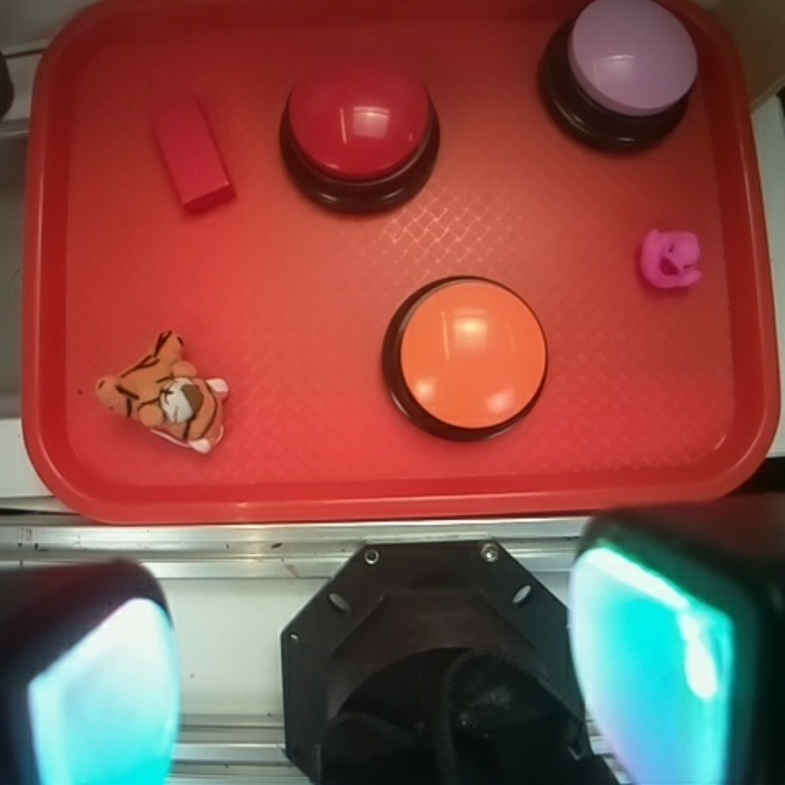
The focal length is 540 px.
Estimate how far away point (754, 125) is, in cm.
29.6
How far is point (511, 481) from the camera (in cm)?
27.7
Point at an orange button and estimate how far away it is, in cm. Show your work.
Location: (468, 354)
Opposite edges: (383, 358), (547, 358)
Size in pixels = 547 - 383 = 164 px
True size: about 7.8 cm
Depth = focal length * true size / size in pixels = 540 * 7.8 / 164 = 25.7 cm
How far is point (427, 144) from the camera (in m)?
0.270
